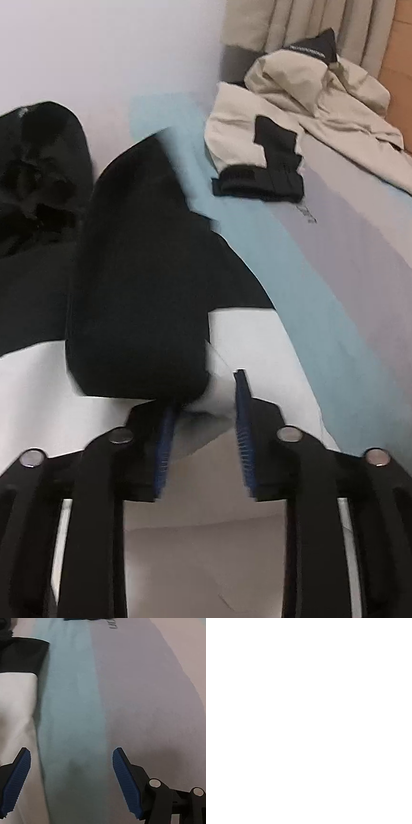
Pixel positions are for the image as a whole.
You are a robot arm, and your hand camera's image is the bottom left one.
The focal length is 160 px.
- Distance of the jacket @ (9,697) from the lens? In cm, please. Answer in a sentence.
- That's 19.7 cm.
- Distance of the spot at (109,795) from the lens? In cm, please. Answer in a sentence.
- That's 15.9 cm.
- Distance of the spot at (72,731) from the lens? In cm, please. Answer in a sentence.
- That's 20.1 cm.
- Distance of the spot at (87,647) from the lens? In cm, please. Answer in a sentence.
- That's 28.0 cm.
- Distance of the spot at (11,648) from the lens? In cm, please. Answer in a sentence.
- That's 22.5 cm.
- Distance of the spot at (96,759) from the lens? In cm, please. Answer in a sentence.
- That's 17.9 cm.
